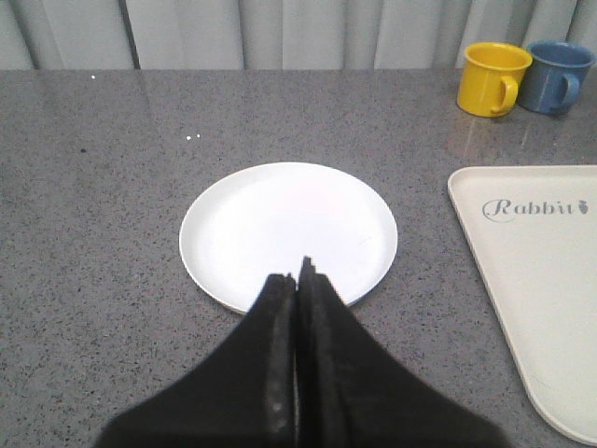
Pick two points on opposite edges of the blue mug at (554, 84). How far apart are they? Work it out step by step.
Real size ≈ 9.3 cm
Opposite edges: (549, 114), (563, 41)
Size in pixels = sqrt((563 - 549)^2 + (114 - 41)^2) = 74 px
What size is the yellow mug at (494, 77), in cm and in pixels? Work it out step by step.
Real size ≈ 9.1 cm
Opposite edges: (489, 116), (500, 43)
Size in pixels = sqrt((500 - 489)^2 + (116 - 43)^2) = 74 px
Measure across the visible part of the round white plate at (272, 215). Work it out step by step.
Real size ≈ 18.4 cm
Opposite edges: (179, 244), (395, 226)
Size in pixels = sqrt((395 - 179)^2 + (244 - 226)^2) = 217 px
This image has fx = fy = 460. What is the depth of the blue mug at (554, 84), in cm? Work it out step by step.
Depth = focal length * real size / size in pixels = 460 * 9.3 / 74 = 57.8 cm
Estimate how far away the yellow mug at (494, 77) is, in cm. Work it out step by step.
Depth = focal length * real size / size in pixels = 460 * 9.1 / 74 = 56.6 cm
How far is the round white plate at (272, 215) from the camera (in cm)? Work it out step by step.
Depth = focal length * real size / size in pixels = 460 * 18.4 / 217 = 39.0 cm
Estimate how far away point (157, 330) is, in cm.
33.9
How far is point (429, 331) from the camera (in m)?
0.34
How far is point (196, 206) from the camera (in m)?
0.41
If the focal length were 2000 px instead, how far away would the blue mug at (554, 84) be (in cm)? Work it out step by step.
Depth = focal length * real size / size in pixels = 2000 * 9.3 / 74 = 251.4 cm
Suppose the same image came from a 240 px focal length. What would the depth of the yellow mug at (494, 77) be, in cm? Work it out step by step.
Depth = focal length * real size / size in pixels = 240 * 9.1 / 74 = 29.5 cm
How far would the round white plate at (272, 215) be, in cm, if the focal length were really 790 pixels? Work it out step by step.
Depth = focal length * real size / size in pixels = 790 * 18.4 / 217 = 67.0 cm
